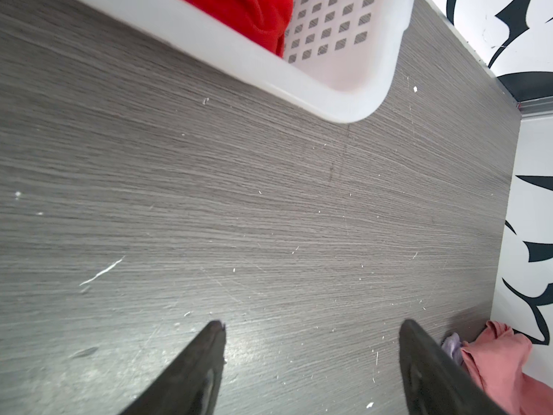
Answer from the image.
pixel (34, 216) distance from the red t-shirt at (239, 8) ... 15.9 centimeters
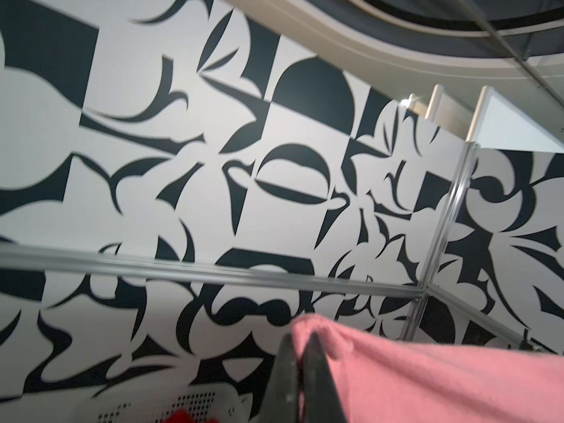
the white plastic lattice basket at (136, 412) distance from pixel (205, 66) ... 74.7 centimeters
